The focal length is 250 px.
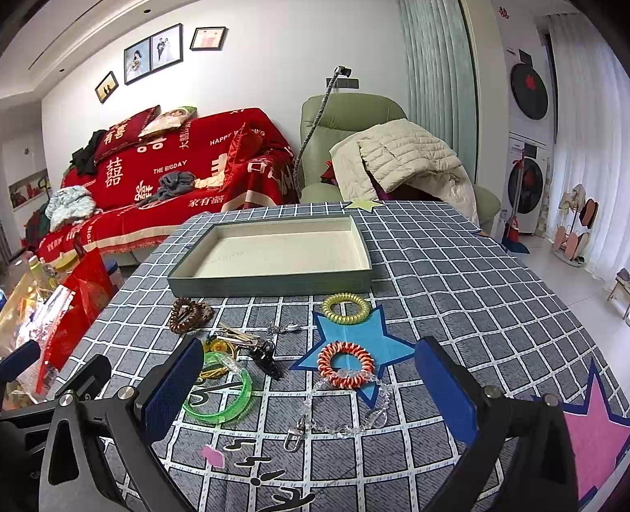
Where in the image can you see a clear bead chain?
[343,416]

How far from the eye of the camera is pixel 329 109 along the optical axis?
1.36m

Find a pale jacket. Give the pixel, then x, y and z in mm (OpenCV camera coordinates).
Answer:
[400,157], at (298, -346, 792)

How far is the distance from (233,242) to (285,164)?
1.14 metres

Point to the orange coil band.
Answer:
(346, 365)

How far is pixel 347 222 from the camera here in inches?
19.52

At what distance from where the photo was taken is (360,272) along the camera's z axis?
0.31m

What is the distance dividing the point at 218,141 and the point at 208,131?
4.90 inches

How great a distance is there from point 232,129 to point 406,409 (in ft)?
6.16

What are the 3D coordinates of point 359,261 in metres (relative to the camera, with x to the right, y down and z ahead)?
(0.072, 0.009, 0.395)

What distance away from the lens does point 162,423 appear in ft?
0.19

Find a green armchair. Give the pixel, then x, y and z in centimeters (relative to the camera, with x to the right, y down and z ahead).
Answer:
(338, 124), at (14.9, -80.5, 138.3)

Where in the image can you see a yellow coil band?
[346,309]

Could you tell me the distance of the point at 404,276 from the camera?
13.83 inches

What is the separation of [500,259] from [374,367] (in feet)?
1.15

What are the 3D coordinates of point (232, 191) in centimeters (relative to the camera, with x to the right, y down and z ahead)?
(-38.3, -30.5, 109.7)

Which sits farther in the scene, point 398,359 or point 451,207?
point 451,207

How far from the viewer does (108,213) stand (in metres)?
1.30

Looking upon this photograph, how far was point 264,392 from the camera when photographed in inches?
7.90

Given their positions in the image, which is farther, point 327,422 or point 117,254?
point 117,254

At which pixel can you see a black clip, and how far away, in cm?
(267,358), 21.8 cm

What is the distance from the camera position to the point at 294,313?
0.30m
